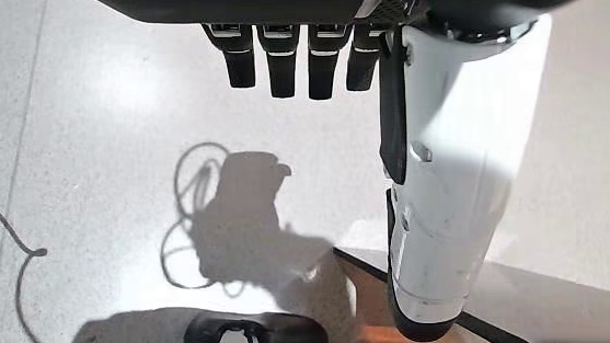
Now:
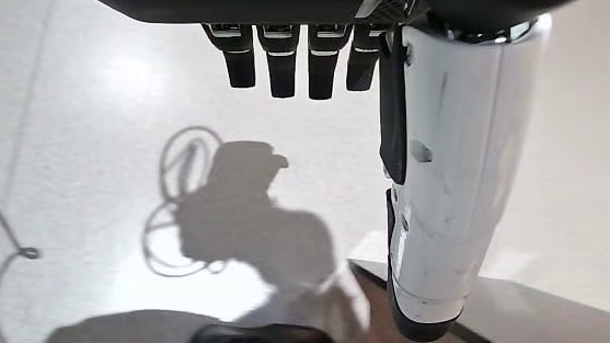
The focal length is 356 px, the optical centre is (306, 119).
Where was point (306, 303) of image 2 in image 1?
[297, 291]
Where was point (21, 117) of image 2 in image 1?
[20, 127]
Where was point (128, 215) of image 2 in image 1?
[125, 214]
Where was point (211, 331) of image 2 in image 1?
[206, 316]
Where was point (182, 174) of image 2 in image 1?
[174, 174]
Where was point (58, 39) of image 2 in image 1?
[51, 52]
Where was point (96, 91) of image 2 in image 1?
[90, 99]
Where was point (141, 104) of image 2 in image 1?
[133, 110]
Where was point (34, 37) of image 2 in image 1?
[28, 51]
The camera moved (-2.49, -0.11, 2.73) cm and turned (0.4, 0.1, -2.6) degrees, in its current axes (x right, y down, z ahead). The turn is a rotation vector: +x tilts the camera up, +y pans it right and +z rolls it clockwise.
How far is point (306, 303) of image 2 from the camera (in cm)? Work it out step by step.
Same point in image 1: (297, 291)
Lens distortion: small
Without the rotation = (297, 291) rotated by (-0.4, -0.1, 2.6) degrees = (288, 293)
Shift in x = 288 − 306 = -18 px
Pixels from centre = 288 − 306 = -18 px
Depth = (focal length × move right − pixels from centre × move ahead) / shift = (356 × (-2.49) − (-18) × 2.73) / (-18) = (-886.44 − (-49.14)) / (-18) = -837.3 / (-18) = 46.5 cm
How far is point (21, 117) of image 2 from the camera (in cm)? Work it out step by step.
Same point in image 1: (20, 127)
Lens distortion: small
Without the rotation = (20, 127) rotated by (-0.4, -0.1, 2.6) degrees = (19, 116)
Shift in x = 19 − 21 = -2 px, too small to triangulate
Depth by eye ≈ 46.7 cm
